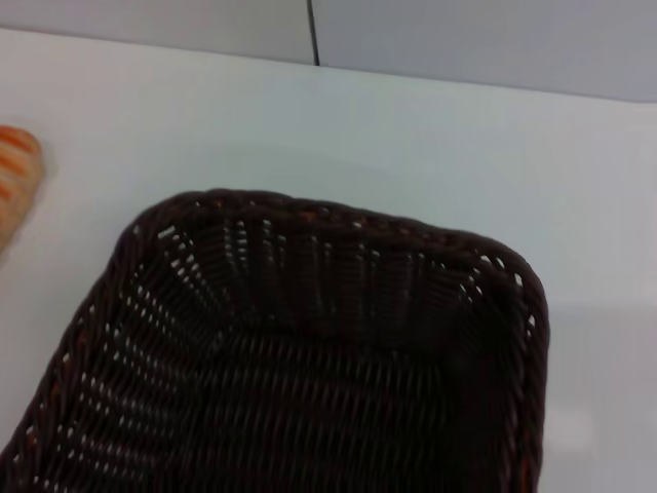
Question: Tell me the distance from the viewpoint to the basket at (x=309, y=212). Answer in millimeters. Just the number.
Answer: 290

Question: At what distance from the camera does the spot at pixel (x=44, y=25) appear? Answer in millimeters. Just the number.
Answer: 490

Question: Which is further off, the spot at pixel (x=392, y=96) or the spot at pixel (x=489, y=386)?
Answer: spot at pixel (x=392, y=96)

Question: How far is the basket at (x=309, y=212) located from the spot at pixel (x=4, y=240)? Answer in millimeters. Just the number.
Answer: 221

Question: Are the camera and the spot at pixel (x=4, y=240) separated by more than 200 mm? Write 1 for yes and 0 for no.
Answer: 1

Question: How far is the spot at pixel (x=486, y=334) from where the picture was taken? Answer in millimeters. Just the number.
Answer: 283

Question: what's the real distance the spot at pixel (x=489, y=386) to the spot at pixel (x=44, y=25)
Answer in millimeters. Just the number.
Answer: 435

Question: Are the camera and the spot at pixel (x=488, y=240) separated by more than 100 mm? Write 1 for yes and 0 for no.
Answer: 1

